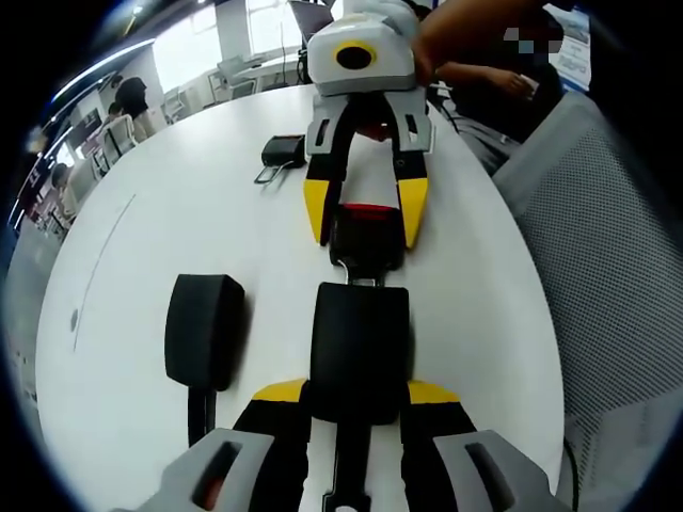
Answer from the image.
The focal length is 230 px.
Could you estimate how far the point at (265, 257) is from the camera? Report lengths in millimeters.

166 mm

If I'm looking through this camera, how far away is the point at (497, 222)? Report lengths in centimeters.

18.4 cm

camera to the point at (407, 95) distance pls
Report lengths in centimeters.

13.2 cm

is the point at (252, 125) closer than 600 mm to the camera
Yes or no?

yes

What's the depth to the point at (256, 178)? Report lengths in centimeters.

20.9 cm

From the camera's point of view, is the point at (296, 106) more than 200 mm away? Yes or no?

yes

